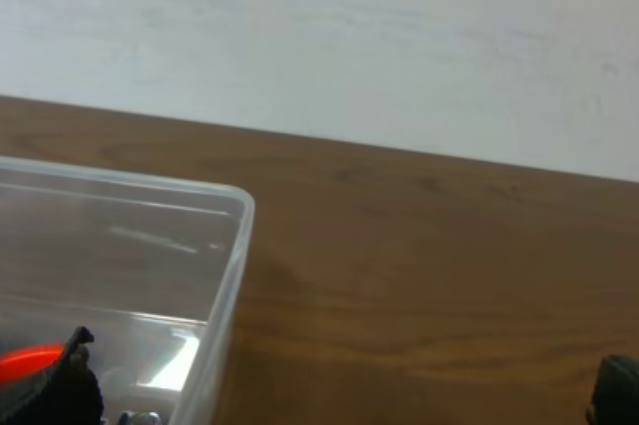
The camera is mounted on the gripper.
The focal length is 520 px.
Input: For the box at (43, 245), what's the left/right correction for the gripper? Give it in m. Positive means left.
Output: 0.181
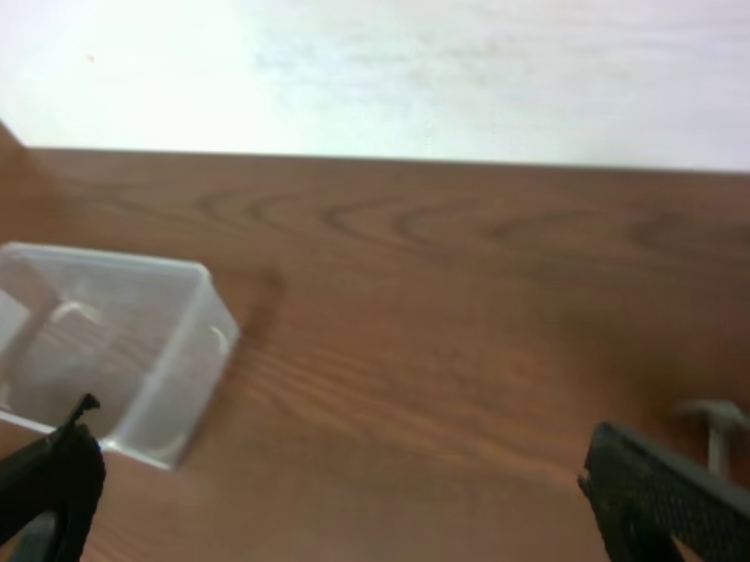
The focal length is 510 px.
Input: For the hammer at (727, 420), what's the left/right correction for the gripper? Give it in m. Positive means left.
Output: -0.280
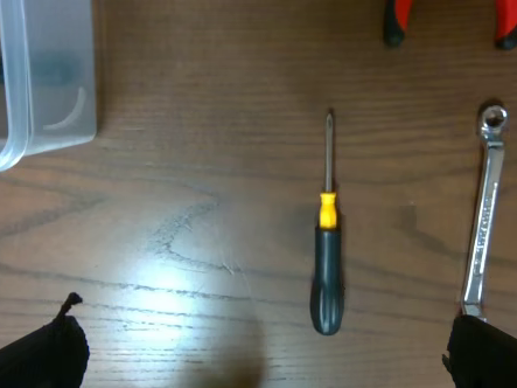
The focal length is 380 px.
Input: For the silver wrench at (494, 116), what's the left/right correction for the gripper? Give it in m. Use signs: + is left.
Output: -0.149
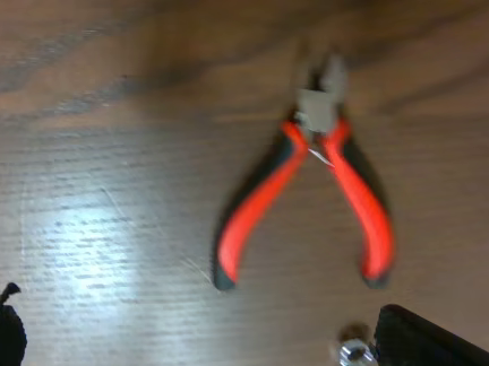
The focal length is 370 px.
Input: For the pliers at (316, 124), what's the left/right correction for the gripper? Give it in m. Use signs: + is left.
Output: -0.046
